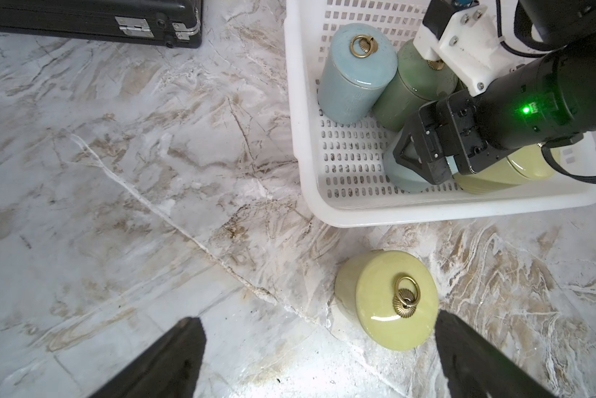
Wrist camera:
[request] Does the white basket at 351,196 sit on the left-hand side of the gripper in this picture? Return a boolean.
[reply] False
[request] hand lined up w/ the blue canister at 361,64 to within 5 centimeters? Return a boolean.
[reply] False
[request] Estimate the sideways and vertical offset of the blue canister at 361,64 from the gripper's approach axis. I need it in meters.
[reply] It's 0.043 meters right and 0.082 meters up in the gripper's frame.
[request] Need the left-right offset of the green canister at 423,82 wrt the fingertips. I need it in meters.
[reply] Roughly 0.116 meters right.
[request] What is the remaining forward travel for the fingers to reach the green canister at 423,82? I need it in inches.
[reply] 9.1 inches ahead.
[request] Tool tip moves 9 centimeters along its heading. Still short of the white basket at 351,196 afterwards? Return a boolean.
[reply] True
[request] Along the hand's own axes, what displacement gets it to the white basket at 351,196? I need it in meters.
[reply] The hand-frame displacement from the fingertips to the white basket at 351,196 is 0.041 meters right, 0.065 meters down and 0.217 meters forward.
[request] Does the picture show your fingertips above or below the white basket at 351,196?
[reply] The fingertips appear below the white basket at 351,196 in the picture.
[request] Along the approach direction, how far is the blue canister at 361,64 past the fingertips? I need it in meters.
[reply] 0.221 meters ahead.
